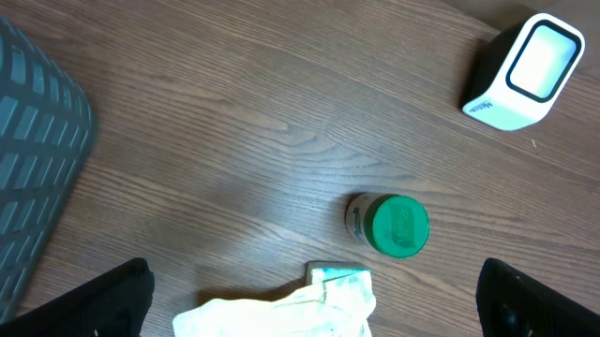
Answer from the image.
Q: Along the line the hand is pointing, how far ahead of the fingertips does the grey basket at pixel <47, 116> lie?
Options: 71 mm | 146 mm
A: 146 mm
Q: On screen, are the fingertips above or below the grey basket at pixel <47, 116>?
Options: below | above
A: below
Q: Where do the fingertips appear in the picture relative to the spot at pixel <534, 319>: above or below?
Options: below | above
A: above
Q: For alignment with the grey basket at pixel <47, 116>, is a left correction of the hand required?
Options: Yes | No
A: Yes
